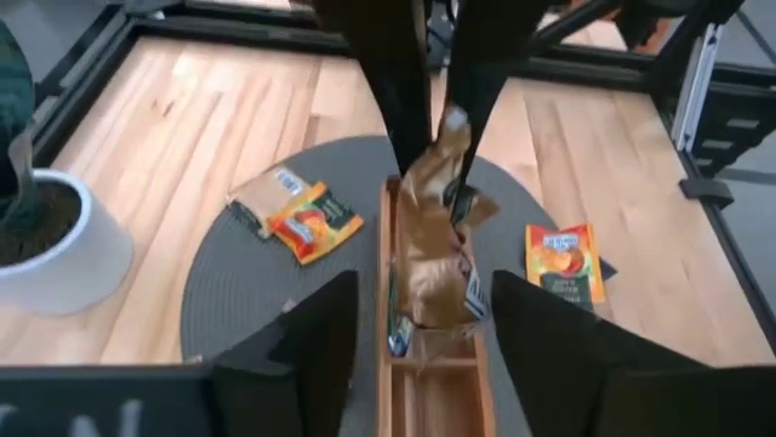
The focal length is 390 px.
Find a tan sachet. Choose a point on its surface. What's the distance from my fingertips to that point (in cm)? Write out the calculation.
Where the fingertips would meet: at (427, 290), depth ≈ 11.0 cm
Tan sachet: at (443, 302), depth ≈ 9.8 cm
Forward = object depth - fingertip depth = 9.8 - 11.0 = -1.2 cm
Right of the fingertips ≈ 0.3 cm
Down from the fingertips ≈ 0.1 cm
Total distance = √(forward² + right² + down²) = √((-1.2)² + 0.3² + 0.1²) = 1.2 cm
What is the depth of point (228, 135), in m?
0.444
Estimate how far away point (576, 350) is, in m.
0.065
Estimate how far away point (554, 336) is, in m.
0.072
